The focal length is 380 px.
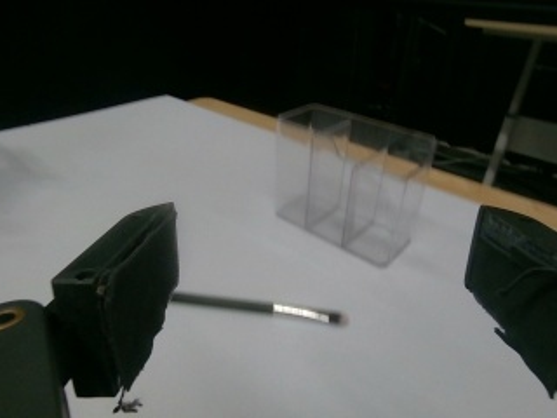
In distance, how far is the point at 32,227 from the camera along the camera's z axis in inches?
14.07

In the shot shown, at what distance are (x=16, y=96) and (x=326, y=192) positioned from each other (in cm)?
102.9

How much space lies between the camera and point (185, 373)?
232 millimetres

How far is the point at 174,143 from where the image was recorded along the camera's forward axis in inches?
21.14

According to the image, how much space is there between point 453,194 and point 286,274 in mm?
280

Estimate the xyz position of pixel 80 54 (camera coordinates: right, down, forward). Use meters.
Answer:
(-0.575, -0.449, 1.105)

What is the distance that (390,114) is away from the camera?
69.65 inches

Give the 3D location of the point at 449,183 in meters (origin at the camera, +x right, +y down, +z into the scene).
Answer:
(0.230, -0.034, 0.502)

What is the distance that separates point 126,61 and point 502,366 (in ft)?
4.32

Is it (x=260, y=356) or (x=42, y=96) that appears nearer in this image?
(x=260, y=356)

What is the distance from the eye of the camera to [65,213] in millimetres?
380

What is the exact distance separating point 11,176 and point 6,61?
712mm

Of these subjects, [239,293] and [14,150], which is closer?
[239,293]

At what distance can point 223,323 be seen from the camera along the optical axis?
0.875 ft

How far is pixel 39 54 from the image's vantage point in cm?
101.1

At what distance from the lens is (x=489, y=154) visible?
81.77 inches

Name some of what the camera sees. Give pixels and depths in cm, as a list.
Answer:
- brush (260, 307): 27.9 cm
- organiser (355, 182): 30.0 cm

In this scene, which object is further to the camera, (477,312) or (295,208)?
(295,208)
